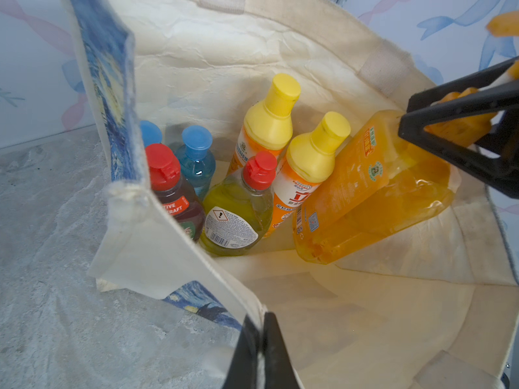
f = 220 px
| width of the red cap seen at column 260, row 169 (millimeters) | 29 |
